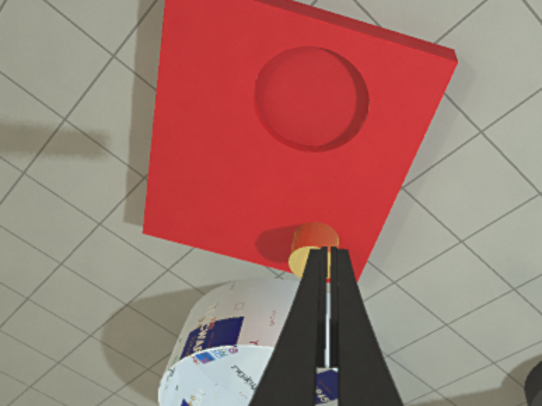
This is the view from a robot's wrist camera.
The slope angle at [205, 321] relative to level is 88 degrees.
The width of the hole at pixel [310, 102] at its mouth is 52mm.
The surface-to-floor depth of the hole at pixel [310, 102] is 6mm.
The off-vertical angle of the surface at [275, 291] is 3 degrees.
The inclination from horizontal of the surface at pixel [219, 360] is 0 degrees.
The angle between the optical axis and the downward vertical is 39 degrees.
